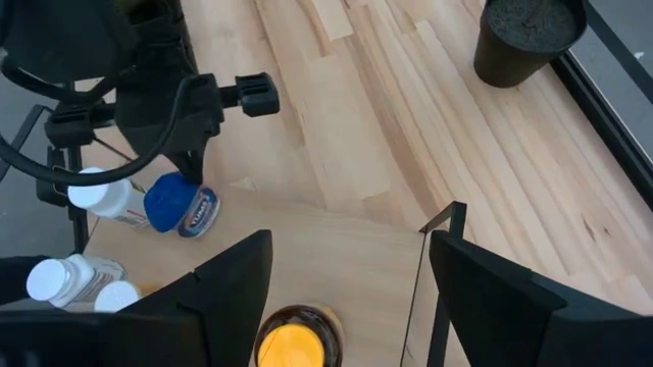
Operator: In the picture, does the path from the white cap near (118, 295) to the bottle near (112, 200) go down or up?
Robot: up
Operator: Does the white cap near (118, 295) have to be shifted right or left in the frame to come in line with the gripper?
Robot: right
Operator: Is the gripper's fingertip position short of the bottle after moving 0.15 m forward? (Y/N)
Robot: Y
Operator: Direction to move the bottle so it's aligned with the gripper (right/left, image frame)?
Robot: right
